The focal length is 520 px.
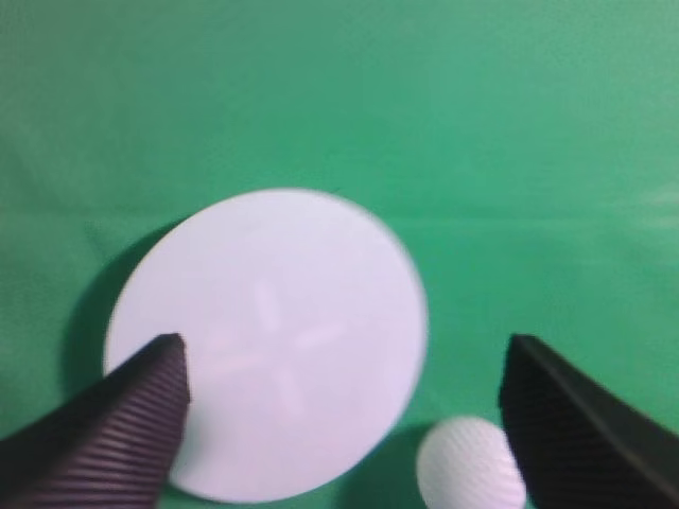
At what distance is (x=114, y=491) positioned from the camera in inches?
3.07

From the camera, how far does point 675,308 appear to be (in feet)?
0.734

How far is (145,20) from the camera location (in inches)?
7.59

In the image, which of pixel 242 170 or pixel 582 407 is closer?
pixel 582 407

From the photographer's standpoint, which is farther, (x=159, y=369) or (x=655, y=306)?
(x=655, y=306)

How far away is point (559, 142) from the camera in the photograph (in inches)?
8.35

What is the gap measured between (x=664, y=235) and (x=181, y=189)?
19.8 cm

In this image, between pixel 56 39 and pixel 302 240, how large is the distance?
115 mm

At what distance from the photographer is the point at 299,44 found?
19.9 centimetres

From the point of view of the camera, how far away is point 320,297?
7.99 inches

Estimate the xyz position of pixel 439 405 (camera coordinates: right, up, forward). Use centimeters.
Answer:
(4.2, -7.1, 21.8)

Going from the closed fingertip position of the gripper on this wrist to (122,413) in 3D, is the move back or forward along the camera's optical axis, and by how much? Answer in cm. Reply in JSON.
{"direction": "back", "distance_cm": 3.8}

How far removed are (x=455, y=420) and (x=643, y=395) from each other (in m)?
0.083

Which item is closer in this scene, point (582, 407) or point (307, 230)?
point (582, 407)

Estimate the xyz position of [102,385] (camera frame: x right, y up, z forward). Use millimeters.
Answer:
(-41, -26, 92)

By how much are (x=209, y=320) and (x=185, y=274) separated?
0.066ft

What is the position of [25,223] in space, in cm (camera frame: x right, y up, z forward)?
(-11.6, 0.5, 19.5)

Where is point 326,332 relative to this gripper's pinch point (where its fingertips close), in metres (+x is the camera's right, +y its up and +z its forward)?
(-0.008, -0.006, 0.085)

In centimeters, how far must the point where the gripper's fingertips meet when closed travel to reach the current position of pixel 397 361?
9.5

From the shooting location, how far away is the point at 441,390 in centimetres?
21.7

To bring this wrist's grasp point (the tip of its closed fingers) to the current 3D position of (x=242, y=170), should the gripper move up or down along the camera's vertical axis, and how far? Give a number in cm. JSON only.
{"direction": "up", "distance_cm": 5.7}

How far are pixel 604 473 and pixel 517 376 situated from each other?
0.032 meters

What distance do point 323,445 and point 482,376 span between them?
0.071 meters

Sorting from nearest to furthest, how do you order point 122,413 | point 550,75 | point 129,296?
point 122,413, point 129,296, point 550,75

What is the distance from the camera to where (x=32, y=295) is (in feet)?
0.648

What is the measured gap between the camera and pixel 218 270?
0.194 m

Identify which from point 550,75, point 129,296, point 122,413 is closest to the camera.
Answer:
point 122,413
